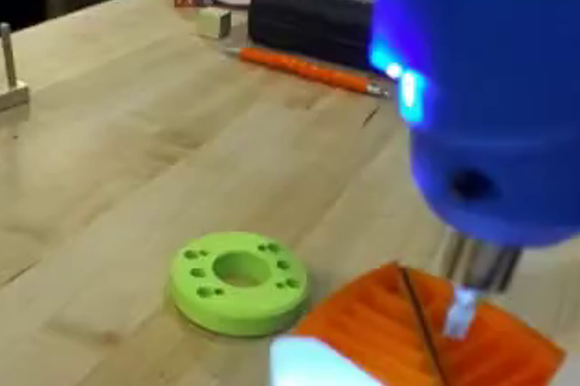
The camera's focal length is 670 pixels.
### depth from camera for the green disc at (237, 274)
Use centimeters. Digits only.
44.8

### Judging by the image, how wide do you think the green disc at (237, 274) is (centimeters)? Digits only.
8.7

